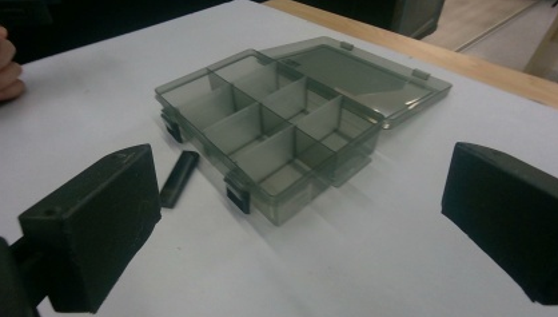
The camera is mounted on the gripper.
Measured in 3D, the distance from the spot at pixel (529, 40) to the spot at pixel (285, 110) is 2315 millimeters.
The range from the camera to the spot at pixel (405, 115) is 305 millimeters.
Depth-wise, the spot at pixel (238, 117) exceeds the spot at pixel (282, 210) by 56 millimeters.
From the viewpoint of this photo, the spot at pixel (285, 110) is 308 millimeters away.
